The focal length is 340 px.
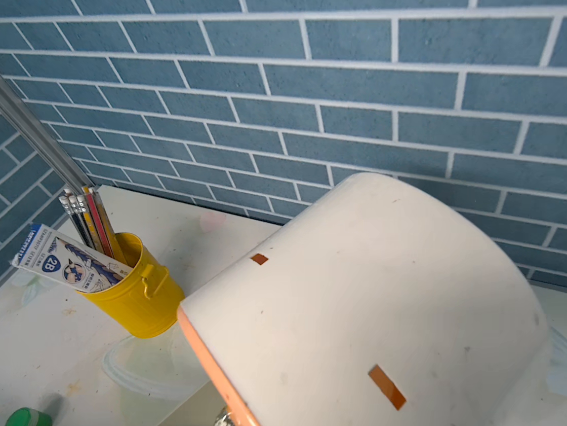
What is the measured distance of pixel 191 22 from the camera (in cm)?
41.6

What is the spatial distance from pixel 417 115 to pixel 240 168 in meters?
0.291

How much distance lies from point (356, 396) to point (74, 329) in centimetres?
54.6

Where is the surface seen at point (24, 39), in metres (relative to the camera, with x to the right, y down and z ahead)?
(-0.373, -0.230, 0.585)

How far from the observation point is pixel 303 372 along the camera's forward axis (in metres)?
0.167

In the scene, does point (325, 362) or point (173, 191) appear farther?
point (173, 191)

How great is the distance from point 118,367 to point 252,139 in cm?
35.5

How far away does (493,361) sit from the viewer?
0.173 meters

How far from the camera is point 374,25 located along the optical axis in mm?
322

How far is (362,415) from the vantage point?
0.155m

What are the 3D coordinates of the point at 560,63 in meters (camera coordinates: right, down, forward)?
(0.227, -0.114, 0.267)

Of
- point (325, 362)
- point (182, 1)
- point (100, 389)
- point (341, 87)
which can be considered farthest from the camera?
point (100, 389)

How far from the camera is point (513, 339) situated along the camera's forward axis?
0.587ft

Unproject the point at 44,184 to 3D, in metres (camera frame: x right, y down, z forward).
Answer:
(-0.486, -0.048, 0.786)

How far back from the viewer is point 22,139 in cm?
74.6

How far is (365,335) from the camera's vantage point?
17.4 cm

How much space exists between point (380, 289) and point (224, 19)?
327mm

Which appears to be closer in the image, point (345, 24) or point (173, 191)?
point (345, 24)

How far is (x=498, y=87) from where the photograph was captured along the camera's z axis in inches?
11.87

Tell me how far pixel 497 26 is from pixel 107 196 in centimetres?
74.3

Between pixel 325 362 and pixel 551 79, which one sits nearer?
pixel 325 362

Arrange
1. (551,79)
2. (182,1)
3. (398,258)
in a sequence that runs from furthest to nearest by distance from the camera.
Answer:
(182,1) → (551,79) → (398,258)

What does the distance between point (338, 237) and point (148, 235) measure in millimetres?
525
